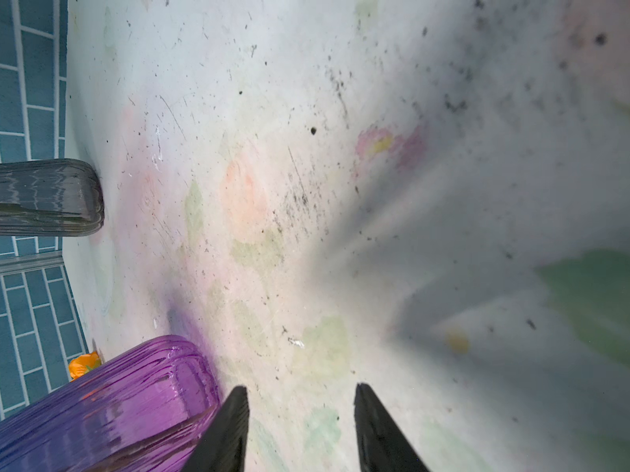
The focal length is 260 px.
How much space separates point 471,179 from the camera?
8.9 centimetres

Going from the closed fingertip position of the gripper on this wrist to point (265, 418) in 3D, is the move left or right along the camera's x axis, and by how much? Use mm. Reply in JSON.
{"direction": "left", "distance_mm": 27}

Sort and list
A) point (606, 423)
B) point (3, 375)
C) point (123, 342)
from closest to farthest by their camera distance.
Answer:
point (606, 423), point (123, 342), point (3, 375)

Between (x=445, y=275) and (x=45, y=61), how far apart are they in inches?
24.76

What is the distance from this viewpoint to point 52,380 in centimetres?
60.8

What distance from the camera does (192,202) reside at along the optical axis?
0.199 metres

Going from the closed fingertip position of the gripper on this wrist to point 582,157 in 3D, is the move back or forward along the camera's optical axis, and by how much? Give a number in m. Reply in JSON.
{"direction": "back", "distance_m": 0.019}

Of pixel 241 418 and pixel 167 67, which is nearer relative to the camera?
pixel 241 418

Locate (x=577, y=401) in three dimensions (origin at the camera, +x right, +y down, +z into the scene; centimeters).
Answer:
(7.4, 4.4, 8.1)

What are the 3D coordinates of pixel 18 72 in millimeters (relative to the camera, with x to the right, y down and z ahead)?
(-474, -243, 393)

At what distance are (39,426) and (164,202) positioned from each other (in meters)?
0.170

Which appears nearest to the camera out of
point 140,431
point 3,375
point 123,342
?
point 140,431

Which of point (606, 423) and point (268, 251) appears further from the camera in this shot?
point (268, 251)

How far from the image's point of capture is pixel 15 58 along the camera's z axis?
0.377 m

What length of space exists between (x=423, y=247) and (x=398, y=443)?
5.8 cm

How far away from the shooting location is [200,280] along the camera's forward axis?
208 millimetres

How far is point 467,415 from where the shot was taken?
9.8 cm

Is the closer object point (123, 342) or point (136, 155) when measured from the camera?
point (136, 155)

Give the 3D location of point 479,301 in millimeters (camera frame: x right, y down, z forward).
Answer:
(54, 20, 92)

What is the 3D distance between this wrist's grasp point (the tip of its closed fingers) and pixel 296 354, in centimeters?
5.7

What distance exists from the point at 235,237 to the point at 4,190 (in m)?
0.366

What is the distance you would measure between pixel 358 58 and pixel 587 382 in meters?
0.121

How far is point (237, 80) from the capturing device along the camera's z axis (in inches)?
5.91

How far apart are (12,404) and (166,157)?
31.01 inches

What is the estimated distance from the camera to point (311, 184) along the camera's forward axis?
0.128m

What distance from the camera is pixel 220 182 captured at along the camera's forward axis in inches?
6.82

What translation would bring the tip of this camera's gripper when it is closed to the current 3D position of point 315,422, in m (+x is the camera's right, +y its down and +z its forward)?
(0.007, 0.044, 0.054)
